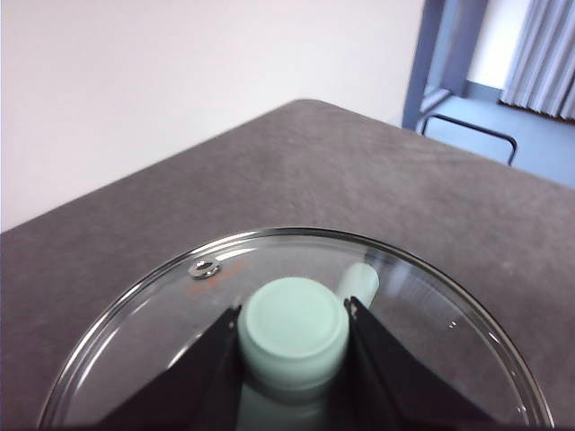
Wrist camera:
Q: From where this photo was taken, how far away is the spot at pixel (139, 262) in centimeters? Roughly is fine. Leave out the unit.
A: 50
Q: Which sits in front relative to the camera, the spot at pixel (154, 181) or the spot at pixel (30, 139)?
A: spot at pixel (30, 139)
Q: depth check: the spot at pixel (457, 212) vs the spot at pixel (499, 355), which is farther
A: spot at pixel (457, 212)
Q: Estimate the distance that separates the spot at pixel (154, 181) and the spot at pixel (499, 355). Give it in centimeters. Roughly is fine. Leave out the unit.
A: 57
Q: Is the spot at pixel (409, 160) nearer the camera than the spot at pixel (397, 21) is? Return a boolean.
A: True
